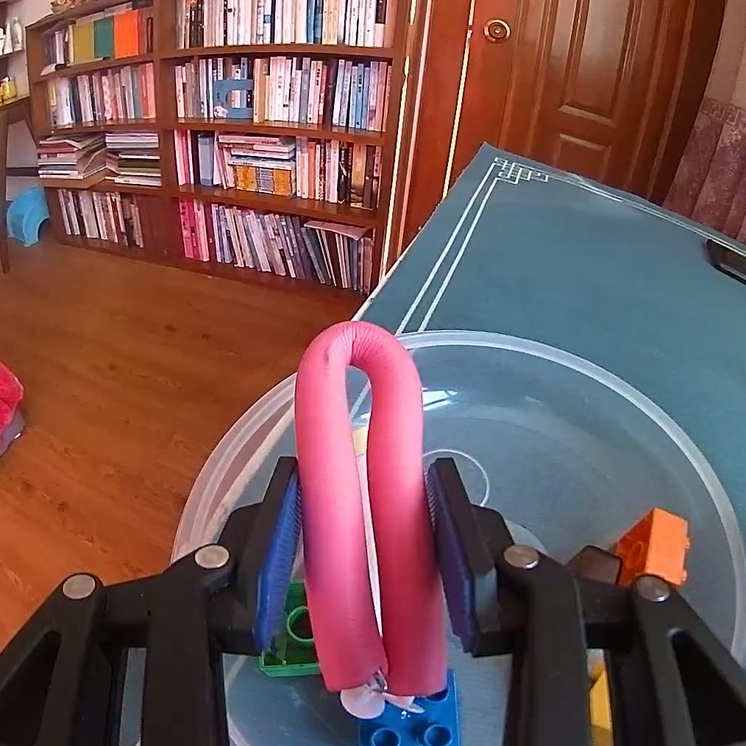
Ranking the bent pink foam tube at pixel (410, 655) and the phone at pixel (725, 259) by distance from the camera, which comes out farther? My answer is the phone.
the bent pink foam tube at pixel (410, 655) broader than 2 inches Nope
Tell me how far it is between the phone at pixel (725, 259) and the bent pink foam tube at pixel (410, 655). ~548 millimeters
